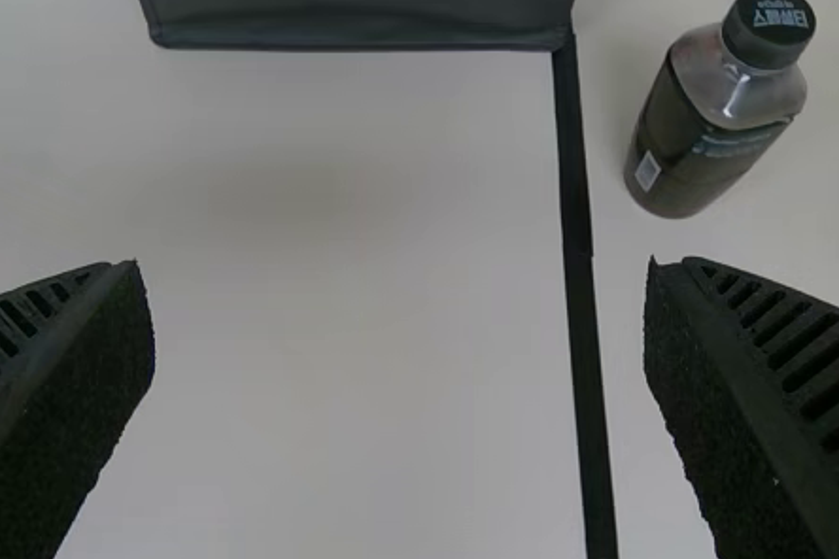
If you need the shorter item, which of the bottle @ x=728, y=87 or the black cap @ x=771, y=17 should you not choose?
The bottle

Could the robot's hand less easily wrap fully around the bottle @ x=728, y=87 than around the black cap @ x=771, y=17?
Yes

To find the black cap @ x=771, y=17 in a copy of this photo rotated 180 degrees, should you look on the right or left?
Left

